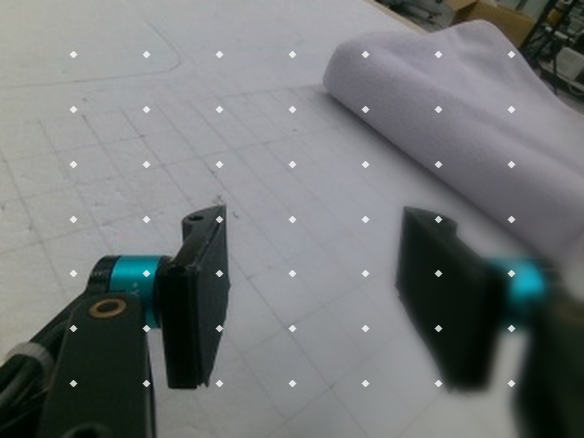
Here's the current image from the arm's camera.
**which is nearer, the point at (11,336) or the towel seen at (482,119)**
point at (11,336)

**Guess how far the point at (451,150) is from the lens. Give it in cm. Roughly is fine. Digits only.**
23

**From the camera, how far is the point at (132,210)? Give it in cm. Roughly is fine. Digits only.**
16

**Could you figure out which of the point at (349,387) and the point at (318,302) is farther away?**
point at (318,302)

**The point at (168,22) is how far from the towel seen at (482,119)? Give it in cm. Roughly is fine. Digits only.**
23

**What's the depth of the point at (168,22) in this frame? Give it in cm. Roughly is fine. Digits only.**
30

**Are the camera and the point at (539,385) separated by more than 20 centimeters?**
no

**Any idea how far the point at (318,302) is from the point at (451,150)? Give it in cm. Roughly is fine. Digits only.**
13

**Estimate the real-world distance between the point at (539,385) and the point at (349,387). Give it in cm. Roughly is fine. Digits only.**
8

